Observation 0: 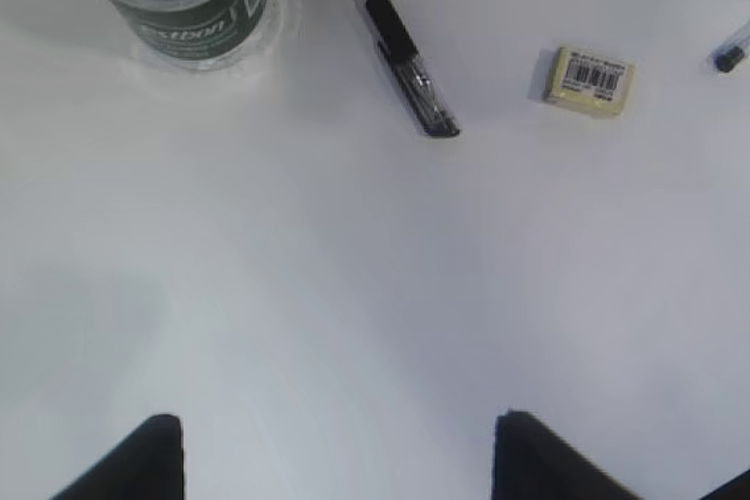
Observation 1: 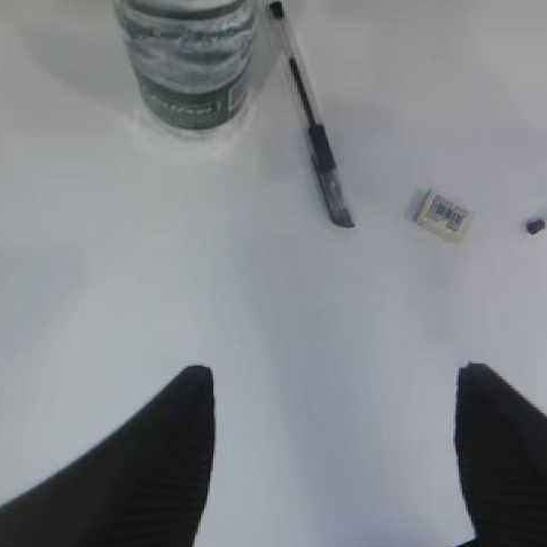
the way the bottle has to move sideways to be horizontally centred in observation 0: right.
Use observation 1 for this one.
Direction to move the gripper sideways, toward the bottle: left.
